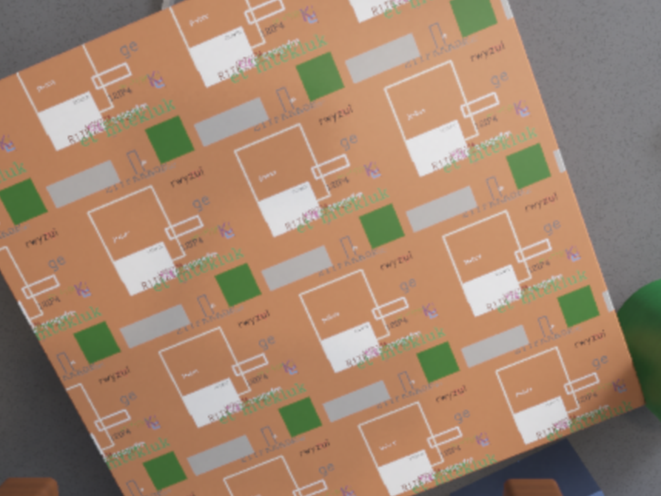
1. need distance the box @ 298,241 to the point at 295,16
Roughly 9.6 cm.
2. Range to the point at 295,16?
Roughly 27.3 cm.
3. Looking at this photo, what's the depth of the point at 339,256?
Roughly 29.5 cm.
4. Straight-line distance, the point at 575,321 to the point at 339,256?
Roughly 11.4 cm.
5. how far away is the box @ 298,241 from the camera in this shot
Roughly 29.4 cm.
